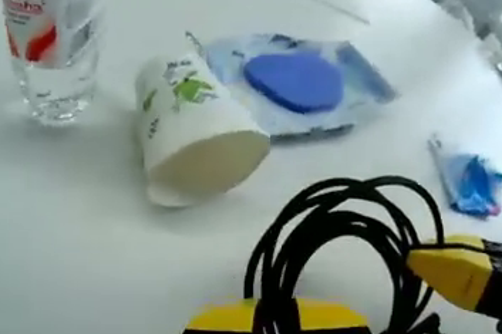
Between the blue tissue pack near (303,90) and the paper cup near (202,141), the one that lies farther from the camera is the blue tissue pack.
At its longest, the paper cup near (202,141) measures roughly 9.2 centimetres.
